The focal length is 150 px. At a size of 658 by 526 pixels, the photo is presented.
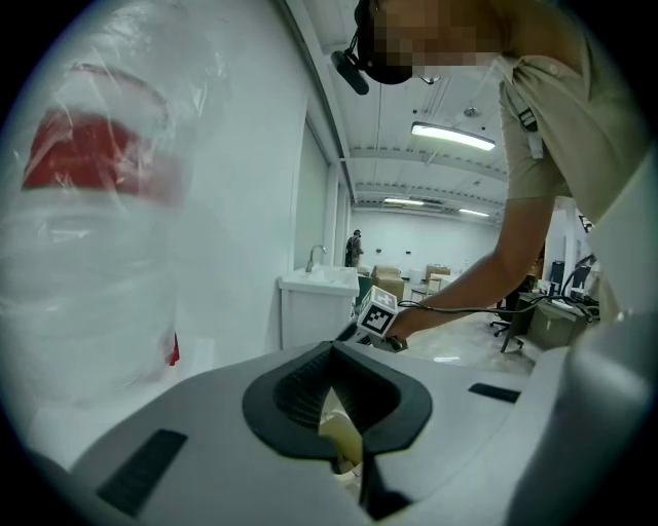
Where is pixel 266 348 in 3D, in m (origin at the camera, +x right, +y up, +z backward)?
(-0.412, -0.555, -0.905)

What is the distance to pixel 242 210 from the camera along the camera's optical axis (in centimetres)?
59.5

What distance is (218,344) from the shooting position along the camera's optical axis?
20.60 inches

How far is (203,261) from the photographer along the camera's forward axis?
0.449 meters

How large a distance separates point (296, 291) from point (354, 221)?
11.528 ft

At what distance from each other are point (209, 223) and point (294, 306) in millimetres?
752

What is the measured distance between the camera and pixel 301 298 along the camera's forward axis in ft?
3.359

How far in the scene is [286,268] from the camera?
3.549 ft

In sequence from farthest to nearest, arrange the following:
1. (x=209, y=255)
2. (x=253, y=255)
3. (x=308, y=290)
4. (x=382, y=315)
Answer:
(x=308, y=290)
(x=253, y=255)
(x=209, y=255)
(x=382, y=315)

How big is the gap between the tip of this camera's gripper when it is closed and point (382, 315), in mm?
205

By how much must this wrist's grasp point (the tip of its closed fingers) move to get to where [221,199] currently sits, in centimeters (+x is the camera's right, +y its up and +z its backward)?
(-40.7, 29.4, -37.2)

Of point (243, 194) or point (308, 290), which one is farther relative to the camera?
point (308, 290)

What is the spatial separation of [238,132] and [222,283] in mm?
615

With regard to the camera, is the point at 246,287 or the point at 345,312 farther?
the point at 345,312

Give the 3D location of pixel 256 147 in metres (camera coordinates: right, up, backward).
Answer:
(-0.337, 0.543, -0.577)

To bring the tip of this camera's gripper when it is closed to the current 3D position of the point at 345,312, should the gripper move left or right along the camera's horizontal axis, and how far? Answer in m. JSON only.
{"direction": "right", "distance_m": 0.101}

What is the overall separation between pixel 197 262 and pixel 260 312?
1.595 feet

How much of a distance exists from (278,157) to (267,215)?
13.72 inches

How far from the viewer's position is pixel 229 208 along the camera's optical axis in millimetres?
527

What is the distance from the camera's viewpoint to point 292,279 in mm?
1053

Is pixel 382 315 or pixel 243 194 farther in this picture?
pixel 243 194

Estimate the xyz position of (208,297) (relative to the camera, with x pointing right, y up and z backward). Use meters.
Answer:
(-0.447, -0.122, -0.480)

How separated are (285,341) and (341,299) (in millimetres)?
561

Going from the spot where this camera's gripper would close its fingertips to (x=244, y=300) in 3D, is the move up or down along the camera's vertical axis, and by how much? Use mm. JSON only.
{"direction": "down", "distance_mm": 120}

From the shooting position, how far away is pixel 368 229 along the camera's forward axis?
410.4cm

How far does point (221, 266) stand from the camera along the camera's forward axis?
0.533m

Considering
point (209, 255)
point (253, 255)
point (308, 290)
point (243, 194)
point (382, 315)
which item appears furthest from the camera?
point (308, 290)
